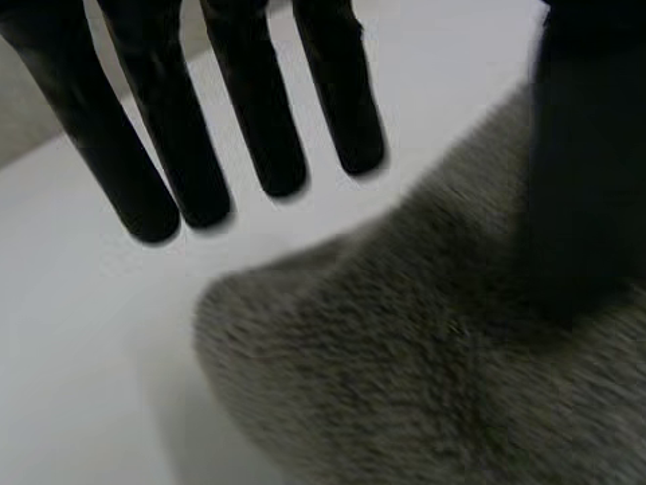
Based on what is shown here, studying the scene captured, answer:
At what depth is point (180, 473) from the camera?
210 mm

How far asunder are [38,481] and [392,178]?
23.9 cm

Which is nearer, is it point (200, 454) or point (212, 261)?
point (200, 454)

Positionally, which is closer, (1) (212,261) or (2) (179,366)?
(2) (179,366)

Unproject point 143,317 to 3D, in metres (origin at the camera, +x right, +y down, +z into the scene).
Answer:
(-0.102, 0.043, 0.297)

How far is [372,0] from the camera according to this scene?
572 mm

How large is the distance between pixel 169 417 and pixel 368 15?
0.452 m

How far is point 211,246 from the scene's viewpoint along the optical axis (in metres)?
0.326

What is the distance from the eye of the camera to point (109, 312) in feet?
1.021

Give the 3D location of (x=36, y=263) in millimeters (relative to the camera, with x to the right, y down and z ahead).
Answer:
(-215, 16, 391)

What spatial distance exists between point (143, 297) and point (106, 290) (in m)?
0.034

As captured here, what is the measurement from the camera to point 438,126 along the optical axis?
0.336m

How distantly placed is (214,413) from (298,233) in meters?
0.116

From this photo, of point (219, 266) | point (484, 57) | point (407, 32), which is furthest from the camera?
point (407, 32)

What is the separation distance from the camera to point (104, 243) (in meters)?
0.376

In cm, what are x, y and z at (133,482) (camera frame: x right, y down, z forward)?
(-7.9, 10.1, 21.5)

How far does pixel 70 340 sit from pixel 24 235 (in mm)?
177

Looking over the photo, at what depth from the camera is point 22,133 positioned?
59.2 centimetres

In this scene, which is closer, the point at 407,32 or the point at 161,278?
the point at 161,278

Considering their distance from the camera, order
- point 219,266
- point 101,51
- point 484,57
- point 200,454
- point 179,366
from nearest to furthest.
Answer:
point 200,454 → point 179,366 → point 219,266 → point 484,57 → point 101,51

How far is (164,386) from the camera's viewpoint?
0.250 metres

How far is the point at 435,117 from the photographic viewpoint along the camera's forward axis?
0.346 metres

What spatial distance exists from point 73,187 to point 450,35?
1.157 ft
